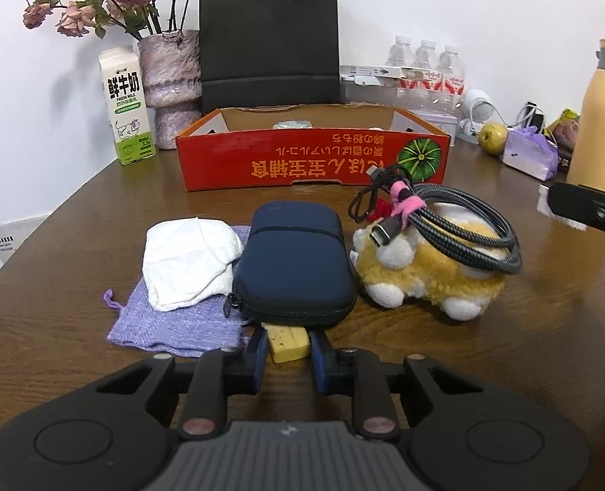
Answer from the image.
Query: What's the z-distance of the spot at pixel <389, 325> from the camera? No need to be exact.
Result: 18 cm or so.
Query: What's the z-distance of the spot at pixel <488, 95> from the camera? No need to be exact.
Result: 57 cm or so.
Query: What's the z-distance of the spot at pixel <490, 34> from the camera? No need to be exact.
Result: 52 cm or so.
